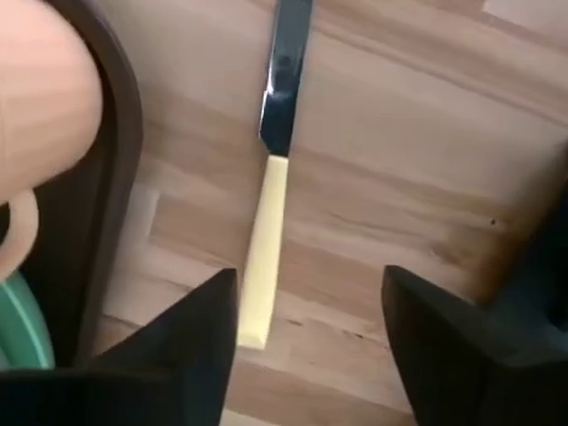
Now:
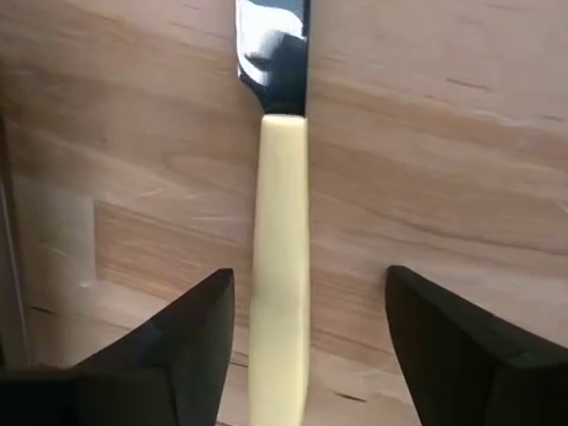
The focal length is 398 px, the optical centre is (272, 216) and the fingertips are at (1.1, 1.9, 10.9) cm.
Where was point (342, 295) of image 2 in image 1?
[298, 254]
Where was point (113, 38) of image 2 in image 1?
[190, 109]
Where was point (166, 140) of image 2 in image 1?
[211, 163]
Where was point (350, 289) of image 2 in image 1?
[301, 250]
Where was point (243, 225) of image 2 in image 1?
[246, 212]
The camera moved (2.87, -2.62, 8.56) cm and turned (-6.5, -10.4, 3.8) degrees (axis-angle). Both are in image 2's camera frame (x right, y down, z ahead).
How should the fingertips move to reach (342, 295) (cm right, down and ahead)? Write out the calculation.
In image 1: (298, 254)
Lens distortion: small
With the camera's turn undone = (298, 254) rotated by (6.5, 10.4, -3.8) degrees = (373, 205)
Disparity in y = 205 - 295 = -90 px
Pixels from centre = 205 - 216 = -11 px
Depth = (focal length * move down - pixels from centre * move ahead) / disparity = (398 * (-2.62) - (-11) * 8.56) / (-90) = (-1042.76 - (-94.16)) / (-90) = -948.6 / (-90) = 10.5 cm
Right of the camera = (x - centre x) * depth / focal length = (342 - 272) * 10.5 / 398 = 1.8 cm
Down from the camera = (y - centre y) * depth / focal length = (295 - 216) * 10.5 / 398 = 2.1 cm
Offset = (right, down, depth) - fingertips = (1.8, 2.1, 10.5) - (1.1, 1.9, 10.9) = (0.7, 0.2, -0.4) cm
If I closed now, would that point be between the fingertips? yes
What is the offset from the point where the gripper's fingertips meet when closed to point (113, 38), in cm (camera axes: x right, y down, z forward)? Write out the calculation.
In image 1: (190, 109)
Lens distortion: small
With the camera's turn undone = (190, 109) rotated by (6.5, 10.4, -3.8) degrees = (253, 65)
Disparity in x = 253 - 113 = 140 px
Pixels from centre = 253 - 272 = -19 px
Depth = (focal length * move right - pixels from centre * move ahead) / disparity = (398 * 2.87 - (-19) * 8.56) / 140 = (1142.26 - (-162.64)) / 140 = 1304.9 / 140 = 9.3 cm
Right of the camera = (x - centre x) * depth / focal length = (113 - 272) * 9.3 / 398 = -3.7 cm
Down from the camera = (y - centre y) * depth / focal length = (38 - 216) * 9.3 / 398 = -4.2 cm
Offset = (right, down, depth) - fingertips = (-3.7, -4.2, 9.3) - (1.1, 1.9, 10.9) = (-4.8, -6.1, -1.6) cm
If I closed now, would that point be between the fingertips? no
